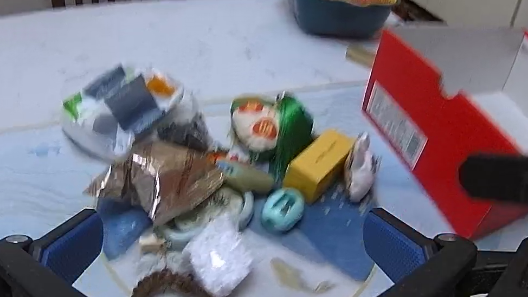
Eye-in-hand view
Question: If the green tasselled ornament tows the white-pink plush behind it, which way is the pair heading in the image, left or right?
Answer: left

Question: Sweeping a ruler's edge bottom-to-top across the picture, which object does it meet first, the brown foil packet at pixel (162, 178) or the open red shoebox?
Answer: the brown foil packet

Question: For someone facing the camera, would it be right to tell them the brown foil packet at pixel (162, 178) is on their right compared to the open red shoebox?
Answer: yes

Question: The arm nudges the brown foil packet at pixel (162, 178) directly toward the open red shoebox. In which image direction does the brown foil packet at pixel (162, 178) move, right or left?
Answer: right

